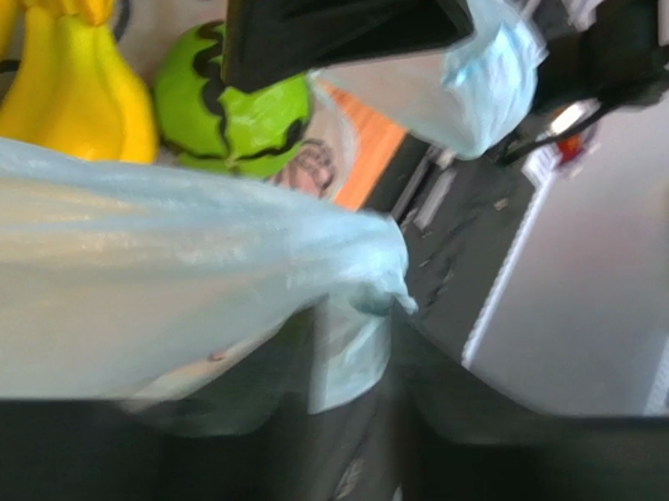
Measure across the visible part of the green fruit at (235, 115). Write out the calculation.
Physical size ≈ 7.5 cm
Opposite edges: (161, 67), (294, 154)
Size in the image = √((294 − 161)² + (154 − 67)²) = 159 px
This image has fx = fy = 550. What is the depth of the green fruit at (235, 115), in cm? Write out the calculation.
Distance = focal length × physical size ÷ size in the image = 550 × 7.5 ÷ 159 = 25.9 cm
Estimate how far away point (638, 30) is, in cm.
40.0
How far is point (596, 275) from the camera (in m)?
0.594
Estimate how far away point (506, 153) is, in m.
0.491
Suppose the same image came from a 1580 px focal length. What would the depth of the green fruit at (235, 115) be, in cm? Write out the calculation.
Distance = focal length × physical size ÷ size in the image = 1580 × 7.5 ÷ 159 = 74.5 cm
